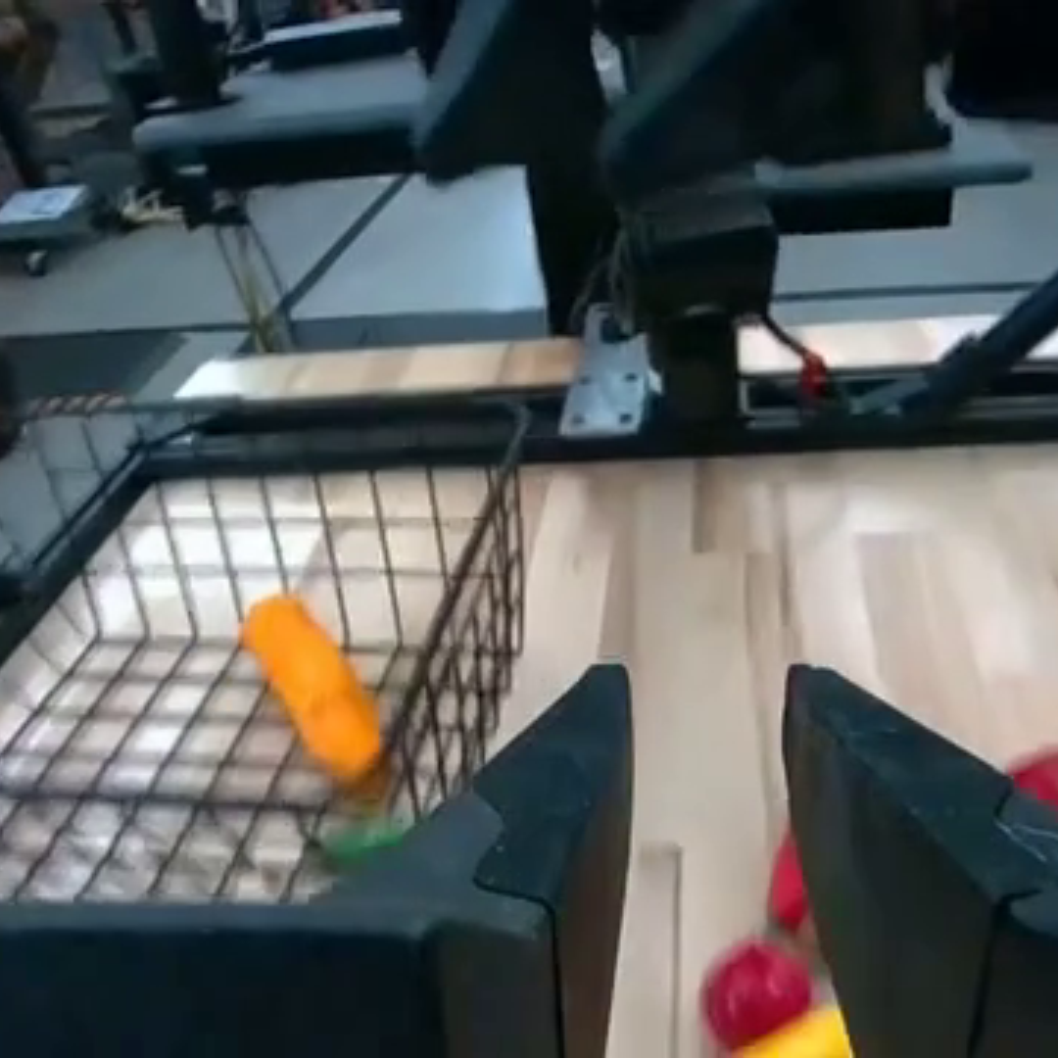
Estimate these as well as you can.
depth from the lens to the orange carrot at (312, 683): 41.5 centimetres.
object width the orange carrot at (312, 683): 3.4 centimetres.
